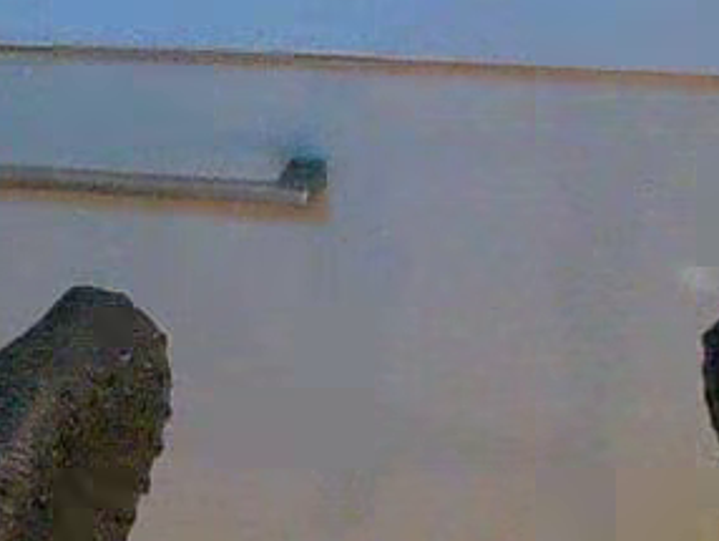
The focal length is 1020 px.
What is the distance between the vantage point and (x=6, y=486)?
68 millimetres

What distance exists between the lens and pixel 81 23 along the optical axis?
0.39m

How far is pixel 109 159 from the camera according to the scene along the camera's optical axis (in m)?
0.42

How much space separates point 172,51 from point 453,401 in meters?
0.19

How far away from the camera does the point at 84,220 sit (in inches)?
17.57

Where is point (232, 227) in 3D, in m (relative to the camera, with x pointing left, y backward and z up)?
(0.054, -0.431, 0.018)

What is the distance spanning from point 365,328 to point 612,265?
110 millimetres

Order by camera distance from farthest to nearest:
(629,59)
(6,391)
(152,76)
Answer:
(152,76) > (629,59) > (6,391)

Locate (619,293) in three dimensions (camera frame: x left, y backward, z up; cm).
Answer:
(-10.5, -40.6, -0.9)

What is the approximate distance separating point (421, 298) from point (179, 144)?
4.67 inches

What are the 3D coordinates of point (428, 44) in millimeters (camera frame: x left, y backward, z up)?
(-25, -364, 82)

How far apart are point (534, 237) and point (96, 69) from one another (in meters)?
0.19

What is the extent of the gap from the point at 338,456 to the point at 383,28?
0.698ft

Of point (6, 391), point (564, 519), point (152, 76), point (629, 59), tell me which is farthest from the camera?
point (564, 519)

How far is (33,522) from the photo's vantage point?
0.227ft

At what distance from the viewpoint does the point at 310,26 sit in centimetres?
37.2

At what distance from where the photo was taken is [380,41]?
0.37 meters

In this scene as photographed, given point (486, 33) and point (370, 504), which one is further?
point (370, 504)

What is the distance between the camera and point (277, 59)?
1.270 feet

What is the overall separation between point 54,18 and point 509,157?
18.5 cm

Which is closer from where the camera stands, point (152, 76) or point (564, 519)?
point (152, 76)

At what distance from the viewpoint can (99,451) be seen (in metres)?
0.08

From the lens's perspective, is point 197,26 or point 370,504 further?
point 370,504
